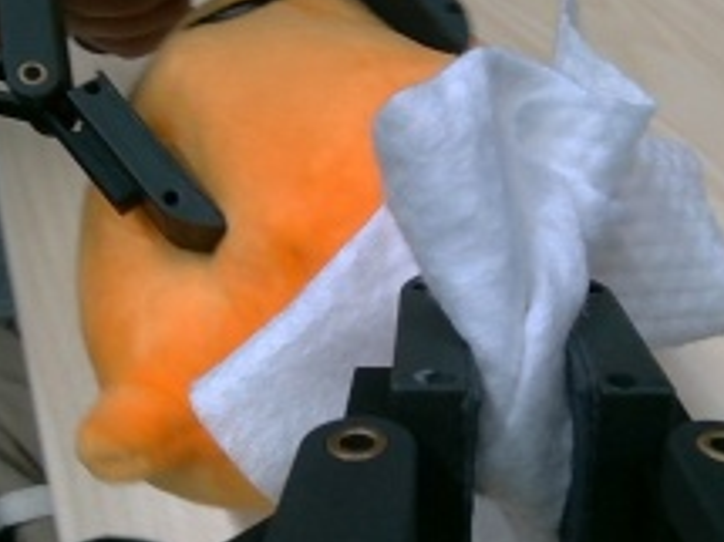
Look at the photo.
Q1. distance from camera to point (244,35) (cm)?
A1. 15.9cm.

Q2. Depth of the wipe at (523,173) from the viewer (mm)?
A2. Roughly 94mm.

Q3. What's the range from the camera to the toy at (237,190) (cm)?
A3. I'd estimate 14.4cm.

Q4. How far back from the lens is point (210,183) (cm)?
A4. 15.0cm or so.

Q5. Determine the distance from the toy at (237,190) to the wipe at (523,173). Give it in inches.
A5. Approximately 2.6in.

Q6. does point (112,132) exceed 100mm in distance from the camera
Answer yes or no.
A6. yes

